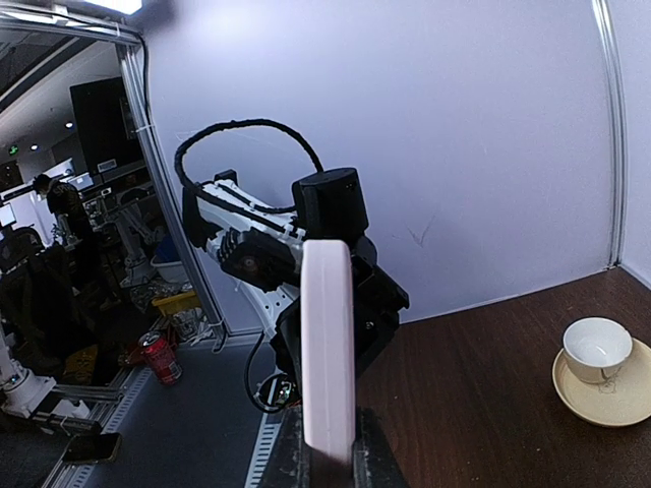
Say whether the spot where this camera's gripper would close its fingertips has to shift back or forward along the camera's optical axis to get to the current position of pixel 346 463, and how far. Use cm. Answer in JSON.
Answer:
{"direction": "back", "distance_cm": 2.4}

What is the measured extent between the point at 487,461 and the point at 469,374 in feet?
0.57

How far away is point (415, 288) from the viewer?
28.89 inches

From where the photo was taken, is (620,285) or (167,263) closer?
(620,285)

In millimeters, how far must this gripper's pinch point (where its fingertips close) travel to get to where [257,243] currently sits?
163

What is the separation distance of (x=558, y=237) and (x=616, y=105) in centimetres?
34.3

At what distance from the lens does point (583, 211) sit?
652mm

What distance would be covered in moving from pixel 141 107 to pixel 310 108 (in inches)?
13.96

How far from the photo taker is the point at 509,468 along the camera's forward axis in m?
0.34

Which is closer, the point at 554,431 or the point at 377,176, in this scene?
the point at 554,431

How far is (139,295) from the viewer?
3.109 feet

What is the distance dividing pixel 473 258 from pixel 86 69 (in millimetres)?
4818

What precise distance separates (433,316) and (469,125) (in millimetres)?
426

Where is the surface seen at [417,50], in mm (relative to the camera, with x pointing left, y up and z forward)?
(-163, 357, 563)

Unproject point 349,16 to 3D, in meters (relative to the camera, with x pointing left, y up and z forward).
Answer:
(-0.035, 0.415, 0.544)

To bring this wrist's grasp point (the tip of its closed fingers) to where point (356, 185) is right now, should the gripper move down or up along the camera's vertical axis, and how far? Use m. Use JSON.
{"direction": "up", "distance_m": 0.106}

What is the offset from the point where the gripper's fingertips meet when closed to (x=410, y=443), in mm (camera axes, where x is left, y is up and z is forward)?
(-113, -236, 336)

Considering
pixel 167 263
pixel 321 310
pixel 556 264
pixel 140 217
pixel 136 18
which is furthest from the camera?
pixel 140 217

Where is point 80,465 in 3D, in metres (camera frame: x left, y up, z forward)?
(0.487, -0.437, 0.450)

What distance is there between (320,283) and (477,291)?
2.416ft

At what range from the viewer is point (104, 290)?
126.90 inches

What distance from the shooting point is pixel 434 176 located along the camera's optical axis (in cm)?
64.9

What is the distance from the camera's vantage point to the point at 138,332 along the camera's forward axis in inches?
99.45

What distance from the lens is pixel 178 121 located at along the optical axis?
0.63m

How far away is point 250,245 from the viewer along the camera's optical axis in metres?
0.24

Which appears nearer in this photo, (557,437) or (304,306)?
(304,306)

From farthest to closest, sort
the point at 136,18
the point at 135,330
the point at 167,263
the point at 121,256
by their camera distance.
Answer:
the point at 121,256 > the point at 135,330 > the point at 167,263 > the point at 136,18
